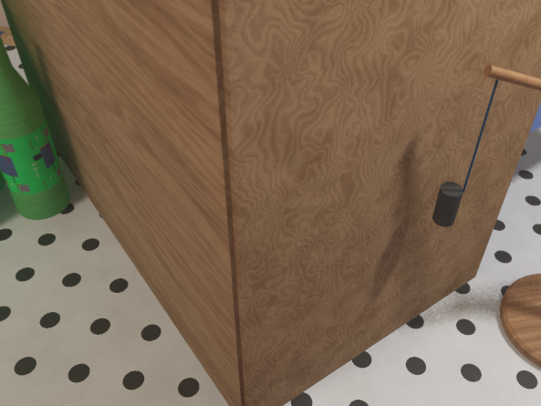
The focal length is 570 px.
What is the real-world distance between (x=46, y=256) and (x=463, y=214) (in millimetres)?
436

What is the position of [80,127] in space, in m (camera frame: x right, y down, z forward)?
(-0.186, -0.074, 0.566)

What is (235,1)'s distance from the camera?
0.234 m

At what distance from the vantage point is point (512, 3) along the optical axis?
0.348 meters

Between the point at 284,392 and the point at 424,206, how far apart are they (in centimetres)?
19.8

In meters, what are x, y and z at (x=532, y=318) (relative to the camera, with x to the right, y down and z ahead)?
(0.256, 0.113, 0.545)

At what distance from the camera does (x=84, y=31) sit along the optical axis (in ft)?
1.362

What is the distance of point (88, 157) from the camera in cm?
59.6

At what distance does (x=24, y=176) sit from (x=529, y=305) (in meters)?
0.544

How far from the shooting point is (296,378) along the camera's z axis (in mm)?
482

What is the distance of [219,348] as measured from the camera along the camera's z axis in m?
0.449

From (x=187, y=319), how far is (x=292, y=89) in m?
0.286

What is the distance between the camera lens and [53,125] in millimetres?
705

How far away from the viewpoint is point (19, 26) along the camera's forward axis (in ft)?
2.073

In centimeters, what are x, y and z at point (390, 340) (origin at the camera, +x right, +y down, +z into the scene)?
(11.6, 13.3, 54.5)

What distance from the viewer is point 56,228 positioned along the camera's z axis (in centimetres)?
65.9

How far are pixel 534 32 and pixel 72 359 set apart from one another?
18.66 inches
